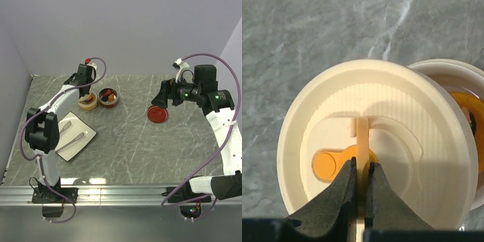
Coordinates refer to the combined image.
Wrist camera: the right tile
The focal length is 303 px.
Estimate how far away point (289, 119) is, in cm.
17.4
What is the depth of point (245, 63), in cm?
34.2
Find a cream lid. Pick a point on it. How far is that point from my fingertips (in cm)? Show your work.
Where the fingertips would meet: at (366, 168), depth ≈ 14.9 cm
Cream lid: at (395, 123), depth ≈ 15.8 cm
Ahead = object depth − fingertip depth = 15.8 − 14.9 = 0.9 cm
Right of the fingertips ≈ 1.5 cm
Down from the fingertips ≈ -2.2 cm
Distance = √(ahead² + right² + down²) = √(0.9² + 1.5² + (-2.2)²) = 2.8 cm
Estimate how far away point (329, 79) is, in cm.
16.5
